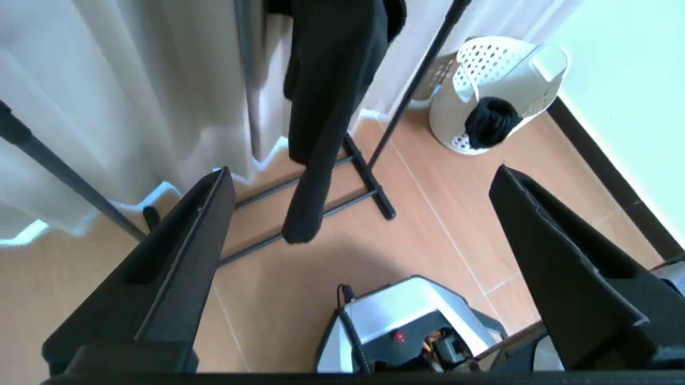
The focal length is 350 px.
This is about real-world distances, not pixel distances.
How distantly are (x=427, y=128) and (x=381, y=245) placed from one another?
59.2cm

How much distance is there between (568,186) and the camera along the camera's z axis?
153.9cm

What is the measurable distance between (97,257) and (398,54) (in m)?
1.159

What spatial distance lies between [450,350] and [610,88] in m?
1.307

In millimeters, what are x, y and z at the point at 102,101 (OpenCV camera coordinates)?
(-498, -194, 725)

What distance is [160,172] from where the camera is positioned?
42.90 inches

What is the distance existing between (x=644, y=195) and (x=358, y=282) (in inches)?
50.44

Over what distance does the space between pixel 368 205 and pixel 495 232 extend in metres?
0.522

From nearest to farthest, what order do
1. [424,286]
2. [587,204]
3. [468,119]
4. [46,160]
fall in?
[46,160], [424,286], [468,119], [587,204]

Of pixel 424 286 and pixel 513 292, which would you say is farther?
pixel 513 292

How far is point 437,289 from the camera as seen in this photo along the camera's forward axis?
0.990m

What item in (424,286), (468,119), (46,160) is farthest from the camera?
(468,119)

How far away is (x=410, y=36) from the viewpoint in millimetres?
1015

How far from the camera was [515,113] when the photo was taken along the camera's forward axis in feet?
3.832

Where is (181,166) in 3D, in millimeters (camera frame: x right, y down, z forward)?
(-460, -79, 1011)

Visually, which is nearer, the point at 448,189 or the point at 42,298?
the point at 42,298

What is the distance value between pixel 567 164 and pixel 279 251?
4.456ft

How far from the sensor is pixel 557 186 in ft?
5.009

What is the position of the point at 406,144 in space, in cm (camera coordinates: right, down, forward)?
(28.6, -20.7, 148.7)

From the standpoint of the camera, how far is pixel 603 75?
1.459 metres

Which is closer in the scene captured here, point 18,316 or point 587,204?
point 18,316

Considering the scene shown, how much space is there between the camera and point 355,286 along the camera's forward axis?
1.206 m

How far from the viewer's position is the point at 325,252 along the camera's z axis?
1.237 meters
